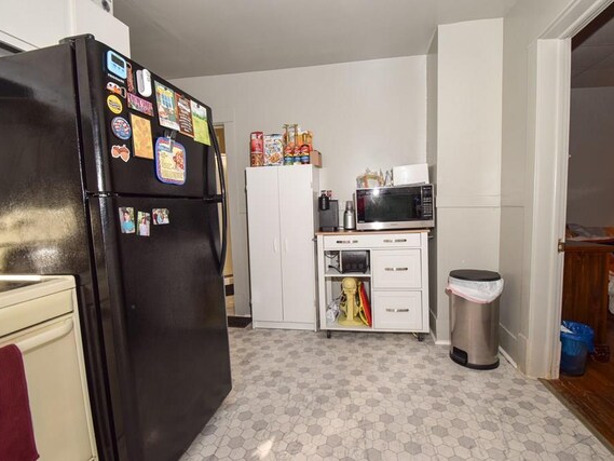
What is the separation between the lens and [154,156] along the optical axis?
121cm

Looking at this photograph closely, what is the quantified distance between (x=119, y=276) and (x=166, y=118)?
66 centimetres

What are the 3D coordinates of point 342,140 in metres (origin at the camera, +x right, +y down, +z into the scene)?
(0.36, -0.87, 2.97)

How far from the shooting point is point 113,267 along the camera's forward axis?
105cm

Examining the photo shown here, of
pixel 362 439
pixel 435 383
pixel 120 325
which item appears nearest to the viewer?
pixel 120 325

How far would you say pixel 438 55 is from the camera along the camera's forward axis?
2269 mm

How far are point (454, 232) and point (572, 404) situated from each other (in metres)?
1.22

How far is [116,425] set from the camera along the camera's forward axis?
43.3 inches

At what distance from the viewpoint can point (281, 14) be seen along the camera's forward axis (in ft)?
7.07

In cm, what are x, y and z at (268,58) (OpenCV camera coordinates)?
(-34, -156, 281)

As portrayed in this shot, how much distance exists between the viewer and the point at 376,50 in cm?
266

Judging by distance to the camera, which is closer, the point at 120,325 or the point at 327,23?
the point at 120,325

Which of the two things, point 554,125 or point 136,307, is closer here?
point 136,307

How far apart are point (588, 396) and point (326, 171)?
249 cm

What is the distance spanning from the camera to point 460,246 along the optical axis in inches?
92.0

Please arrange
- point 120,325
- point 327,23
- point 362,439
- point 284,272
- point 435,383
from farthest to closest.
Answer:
point 284,272, point 327,23, point 435,383, point 362,439, point 120,325

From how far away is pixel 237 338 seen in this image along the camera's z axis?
2.71 m

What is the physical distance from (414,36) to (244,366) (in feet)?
9.40

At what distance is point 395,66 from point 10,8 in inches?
103

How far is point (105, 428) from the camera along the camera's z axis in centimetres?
110

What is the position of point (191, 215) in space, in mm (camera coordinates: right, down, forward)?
(-524, -69, 1431)

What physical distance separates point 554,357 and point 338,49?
2.80m
